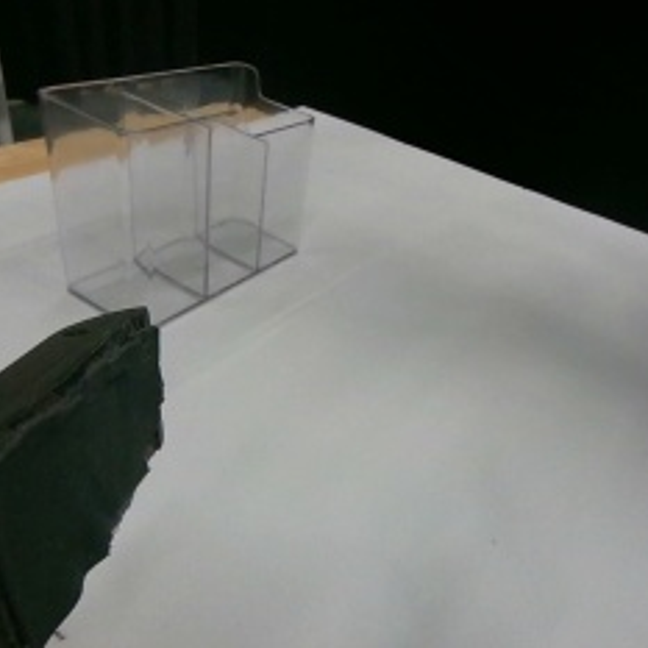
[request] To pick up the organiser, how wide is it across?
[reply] 12.9 cm
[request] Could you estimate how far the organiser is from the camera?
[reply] 26.3 cm
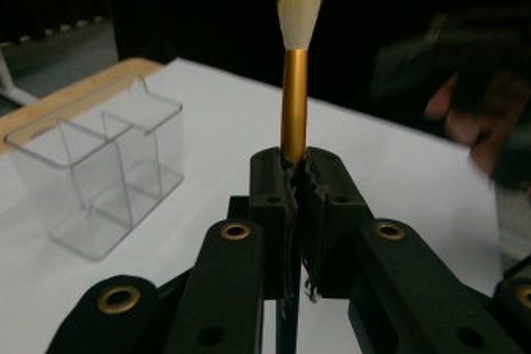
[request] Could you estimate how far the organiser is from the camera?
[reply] 23.3 cm
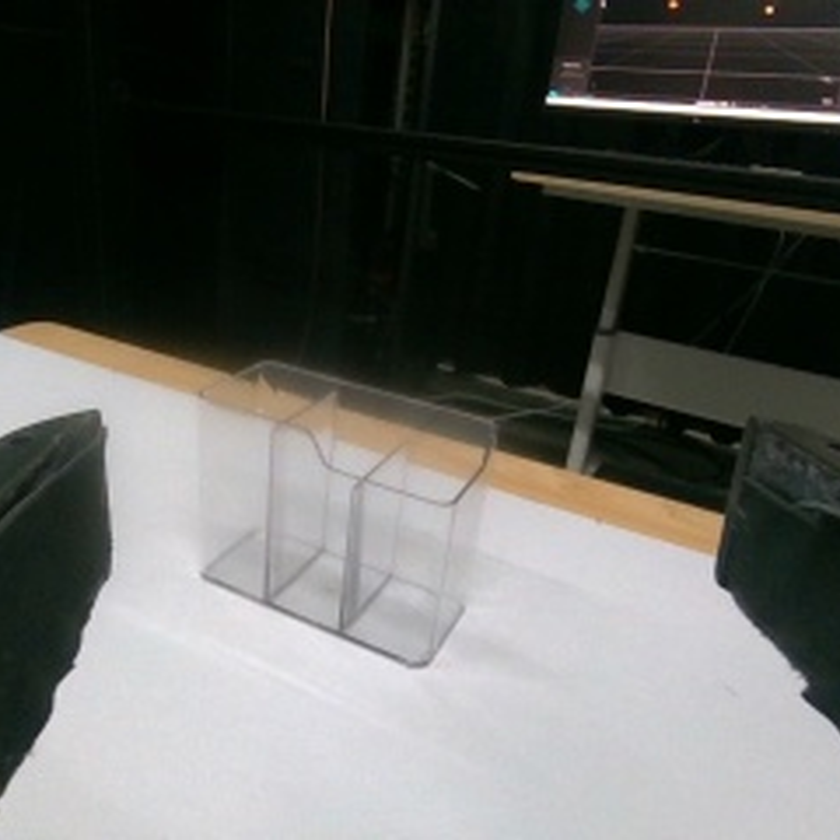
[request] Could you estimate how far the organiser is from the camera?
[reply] 34.5 cm
